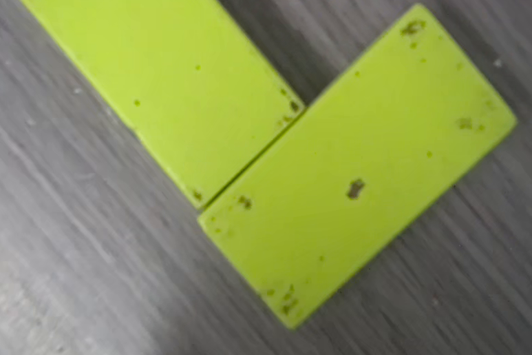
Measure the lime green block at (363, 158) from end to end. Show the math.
Actual size: about 5.9 cm
Edges: (240, 272), (470, 62)
Size in pixels = sqrt((470 - 240)^2 + (272 - 62)^2) = 311 px
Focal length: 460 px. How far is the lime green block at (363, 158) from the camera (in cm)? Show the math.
Depth = focal length * actual size / size in pixels = 460 * 5.9 / 311 = 8.7 cm
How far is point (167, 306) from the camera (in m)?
0.11
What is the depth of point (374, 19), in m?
0.10
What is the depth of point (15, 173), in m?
0.11
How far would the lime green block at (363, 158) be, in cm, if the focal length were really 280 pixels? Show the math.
Depth = focal length * actual size / size in pixels = 280 * 5.9 / 311 = 5.3 cm
